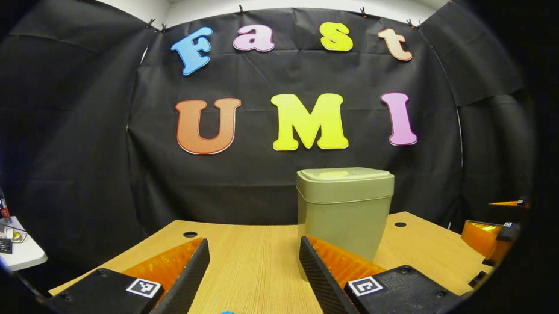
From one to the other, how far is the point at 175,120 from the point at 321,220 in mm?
782

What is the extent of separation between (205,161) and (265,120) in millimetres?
326

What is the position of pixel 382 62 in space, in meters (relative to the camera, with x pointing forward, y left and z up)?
(0.785, -0.552, 0.552)

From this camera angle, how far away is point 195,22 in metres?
0.790

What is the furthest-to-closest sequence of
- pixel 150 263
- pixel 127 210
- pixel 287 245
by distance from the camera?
pixel 127 210, pixel 287 245, pixel 150 263

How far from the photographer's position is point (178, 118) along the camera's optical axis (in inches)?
30.30

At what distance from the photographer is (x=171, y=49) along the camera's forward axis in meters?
0.780

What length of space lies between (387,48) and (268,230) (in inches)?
45.58

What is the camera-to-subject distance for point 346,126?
0.842 meters

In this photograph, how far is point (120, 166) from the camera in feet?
2.104

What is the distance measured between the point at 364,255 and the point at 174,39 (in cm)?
132.3

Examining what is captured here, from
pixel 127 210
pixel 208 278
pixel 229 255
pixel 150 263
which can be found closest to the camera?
pixel 150 263

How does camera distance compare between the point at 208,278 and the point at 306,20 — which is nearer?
the point at 208,278

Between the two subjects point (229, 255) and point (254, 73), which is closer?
point (229, 255)

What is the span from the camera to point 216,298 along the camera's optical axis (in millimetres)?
271

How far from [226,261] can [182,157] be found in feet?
1.752

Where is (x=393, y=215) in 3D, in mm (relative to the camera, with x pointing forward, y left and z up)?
(734, -527, -291)

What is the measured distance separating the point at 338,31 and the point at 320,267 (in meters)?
1.183

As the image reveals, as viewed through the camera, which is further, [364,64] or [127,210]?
[364,64]

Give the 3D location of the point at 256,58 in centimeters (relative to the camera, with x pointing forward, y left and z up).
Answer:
(82.7, 9.7, 54.9)

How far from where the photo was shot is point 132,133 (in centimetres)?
69.6

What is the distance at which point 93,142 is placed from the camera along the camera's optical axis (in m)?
0.500

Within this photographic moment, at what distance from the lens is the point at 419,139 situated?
0.744 meters
